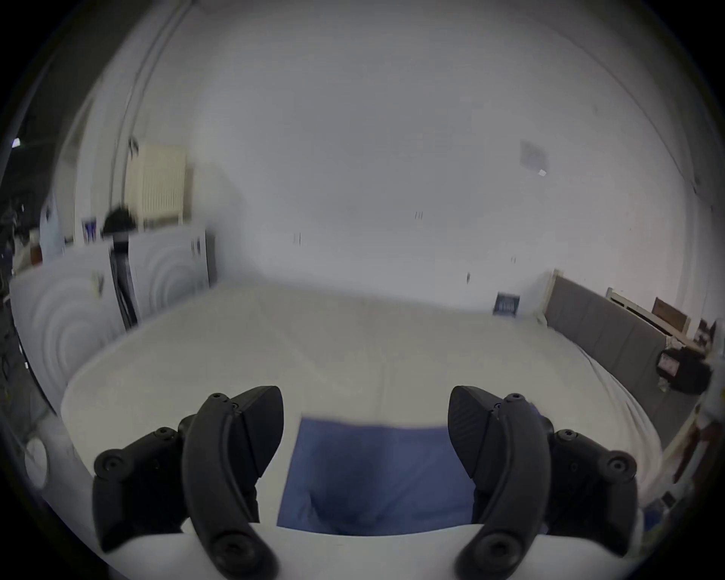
Between point 383,155 and point 361,403, which is nearer the lens? Tell me briefly.
Closer: point 361,403
Camera-to-point 409,204 range (cm)? Tell me briefly.
Maybe 103.6 cm.
what depth is point 550,301 at
[cm] Tell me briefly.
That's 98.6 cm.
Tell me which of point 477,242 and point 197,330 sits nearer to the lens. Tell me briefly.
Closer: point 197,330
